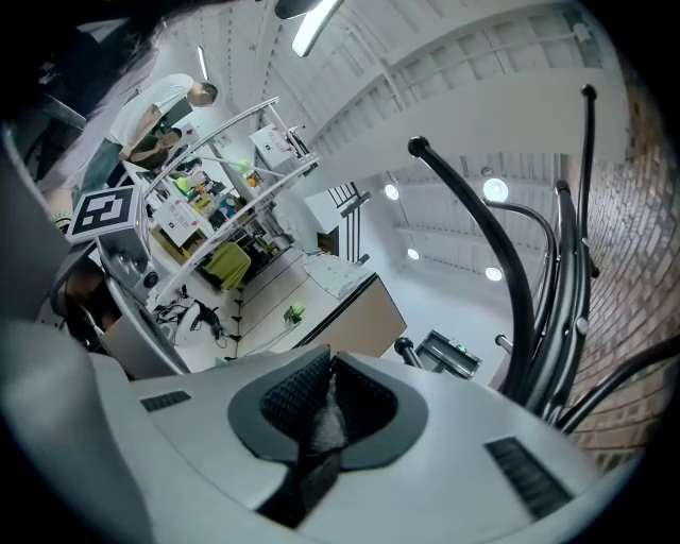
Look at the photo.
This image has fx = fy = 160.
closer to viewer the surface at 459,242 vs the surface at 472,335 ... the surface at 472,335
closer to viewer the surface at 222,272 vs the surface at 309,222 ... the surface at 222,272
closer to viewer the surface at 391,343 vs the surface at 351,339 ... the surface at 351,339
